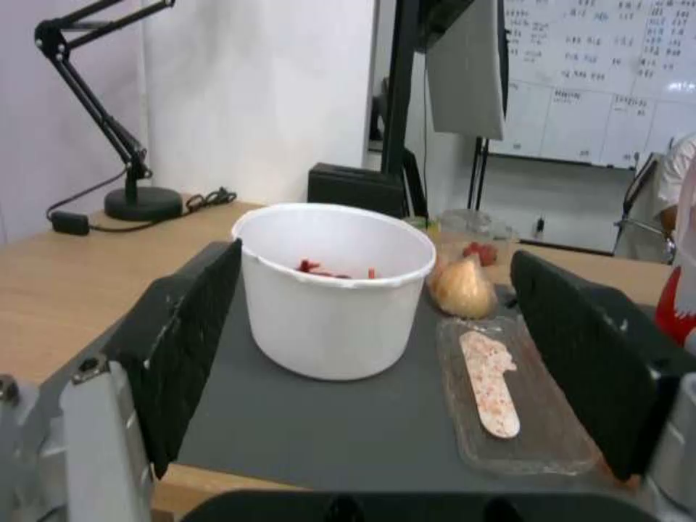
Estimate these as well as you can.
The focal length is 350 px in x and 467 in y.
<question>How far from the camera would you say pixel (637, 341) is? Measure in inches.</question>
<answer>3.0 in or so.</answer>
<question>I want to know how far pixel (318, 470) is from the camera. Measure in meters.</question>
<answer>That's 0.273 m.</answer>
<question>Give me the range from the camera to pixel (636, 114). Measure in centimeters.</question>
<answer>Around 268.9 cm.</answer>
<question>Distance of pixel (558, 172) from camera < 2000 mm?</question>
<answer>No</answer>
